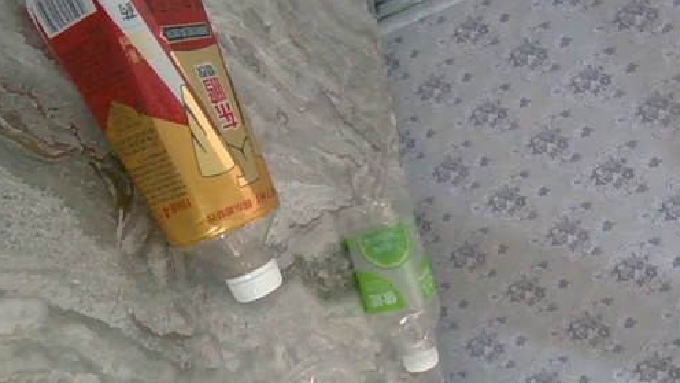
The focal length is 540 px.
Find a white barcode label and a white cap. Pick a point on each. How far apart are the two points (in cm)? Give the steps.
White barcode label: at (61, 4), depth ≈ 23.8 cm
White cap: at (262, 282), depth ≈ 30.7 cm
Difference across the image ≈ 14.5 cm
Depth difference = 30.7 - 23.8 = 6.9 cm
Distance = √(difference across the image² + depth difference²) = √(14.5² + 6.9²) = 16.1 cm
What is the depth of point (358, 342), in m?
0.468
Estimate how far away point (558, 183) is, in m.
0.653
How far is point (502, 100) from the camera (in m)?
0.685
